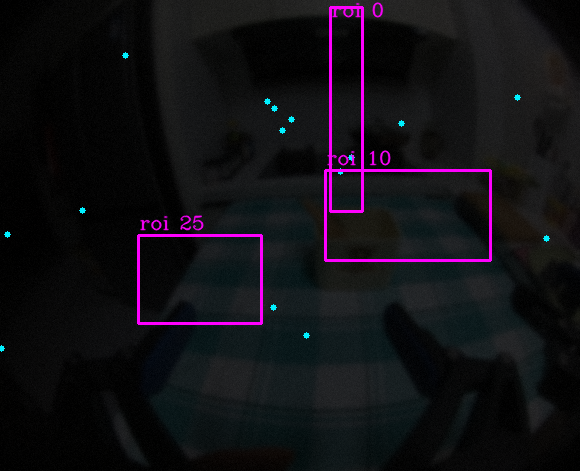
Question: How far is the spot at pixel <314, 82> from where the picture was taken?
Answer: around 104.0 cm

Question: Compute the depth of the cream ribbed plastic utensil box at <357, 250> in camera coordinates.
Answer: around 37.5 cm

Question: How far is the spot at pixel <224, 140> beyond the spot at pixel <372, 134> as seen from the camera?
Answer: around 31.3 cm

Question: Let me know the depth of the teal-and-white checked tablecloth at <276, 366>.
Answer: around 31.5 cm

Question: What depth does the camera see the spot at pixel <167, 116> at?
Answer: around 62.6 cm

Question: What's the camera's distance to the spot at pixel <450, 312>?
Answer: around 34.0 cm

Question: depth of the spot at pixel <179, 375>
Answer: around 29.7 cm

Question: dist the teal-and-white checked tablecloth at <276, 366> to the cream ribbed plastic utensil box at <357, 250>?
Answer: around 23.7 cm

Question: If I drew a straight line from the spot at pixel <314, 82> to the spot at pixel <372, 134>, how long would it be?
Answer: around 54.7 cm

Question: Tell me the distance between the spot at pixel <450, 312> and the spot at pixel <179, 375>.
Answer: around 51.4 cm

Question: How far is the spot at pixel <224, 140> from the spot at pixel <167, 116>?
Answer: around 52.2 cm

